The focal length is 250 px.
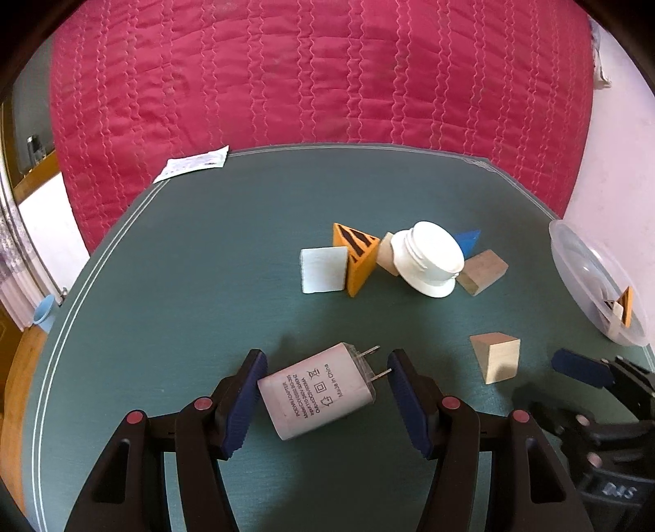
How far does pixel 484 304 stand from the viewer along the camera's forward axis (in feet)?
0.594

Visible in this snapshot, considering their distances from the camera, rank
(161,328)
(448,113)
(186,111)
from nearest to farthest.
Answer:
(161,328) → (186,111) → (448,113)

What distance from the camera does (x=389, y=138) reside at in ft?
1.584

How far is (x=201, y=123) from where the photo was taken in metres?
0.403

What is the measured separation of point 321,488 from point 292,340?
0.093m

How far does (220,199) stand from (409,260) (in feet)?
0.821

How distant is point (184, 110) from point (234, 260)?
0.449 m

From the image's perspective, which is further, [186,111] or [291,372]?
[186,111]

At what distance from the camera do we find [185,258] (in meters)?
0.214

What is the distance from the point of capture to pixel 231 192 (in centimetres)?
30.5

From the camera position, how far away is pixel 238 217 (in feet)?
0.853

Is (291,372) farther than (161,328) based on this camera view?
No

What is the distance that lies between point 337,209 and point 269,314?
0.155 metres

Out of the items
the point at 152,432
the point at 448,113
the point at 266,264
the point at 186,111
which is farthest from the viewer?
the point at 448,113

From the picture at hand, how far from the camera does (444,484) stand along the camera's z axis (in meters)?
0.043

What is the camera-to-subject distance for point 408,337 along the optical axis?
0.529 ft

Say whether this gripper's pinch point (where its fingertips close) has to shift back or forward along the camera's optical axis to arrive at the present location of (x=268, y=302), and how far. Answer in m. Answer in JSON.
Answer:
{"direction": "forward", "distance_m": 0.049}

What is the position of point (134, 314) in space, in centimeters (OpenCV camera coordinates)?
(-16.5, 2.3, 16.6)

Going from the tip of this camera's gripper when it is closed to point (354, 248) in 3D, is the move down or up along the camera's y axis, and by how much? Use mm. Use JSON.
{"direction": "up", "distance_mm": 62}

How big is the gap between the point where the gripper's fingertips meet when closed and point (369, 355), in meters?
0.034

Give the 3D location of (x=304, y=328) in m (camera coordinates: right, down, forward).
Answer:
(-0.016, 0.027, 0.166)

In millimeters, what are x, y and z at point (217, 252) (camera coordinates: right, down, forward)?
(-105, -32, 218)

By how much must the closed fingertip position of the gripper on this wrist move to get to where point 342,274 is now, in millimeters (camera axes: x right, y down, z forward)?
(9, -43, 42)

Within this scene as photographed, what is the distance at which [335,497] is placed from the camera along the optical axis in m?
0.094

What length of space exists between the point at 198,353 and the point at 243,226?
0.146 meters

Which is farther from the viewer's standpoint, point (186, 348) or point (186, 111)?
point (186, 111)

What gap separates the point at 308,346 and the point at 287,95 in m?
0.495
